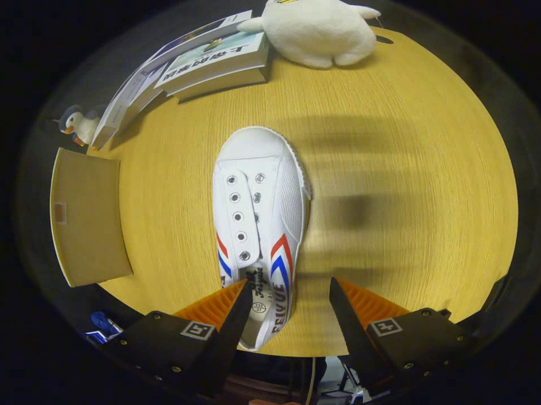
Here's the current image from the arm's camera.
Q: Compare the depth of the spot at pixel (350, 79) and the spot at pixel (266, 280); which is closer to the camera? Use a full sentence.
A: In the depth comparison of the spot at pixel (350, 79) and the spot at pixel (266, 280), the closer one is the spot at pixel (266, 280).
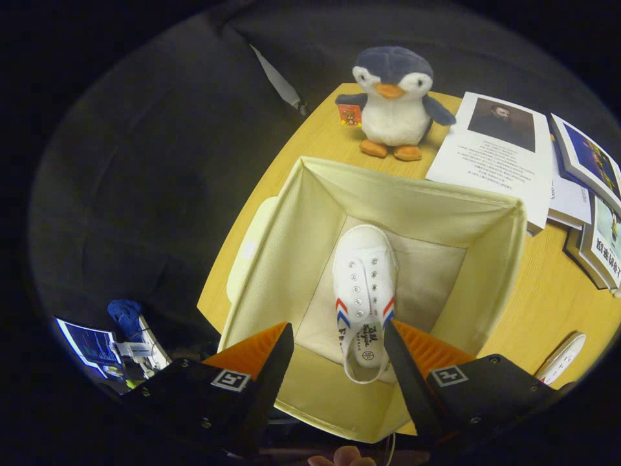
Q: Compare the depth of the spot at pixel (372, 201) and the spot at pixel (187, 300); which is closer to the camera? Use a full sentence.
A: In the depth comparison of the spot at pixel (372, 201) and the spot at pixel (187, 300), the closer one is the spot at pixel (372, 201).
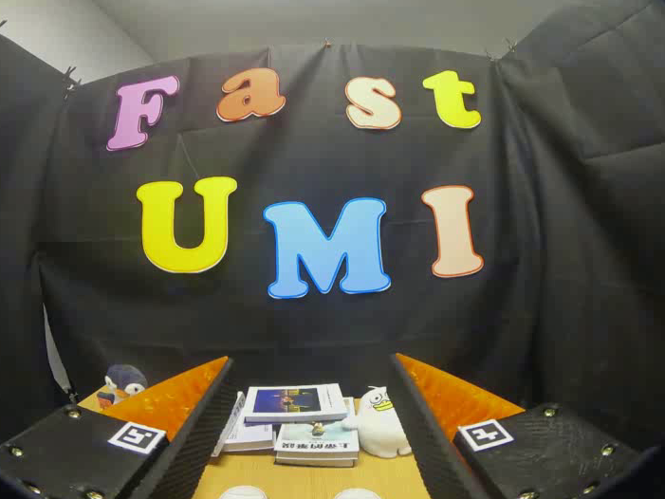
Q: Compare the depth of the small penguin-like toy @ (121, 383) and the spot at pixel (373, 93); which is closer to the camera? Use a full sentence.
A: In the depth comparison of the small penguin-like toy @ (121, 383) and the spot at pixel (373, 93), the closer one is the small penguin-like toy @ (121, 383).
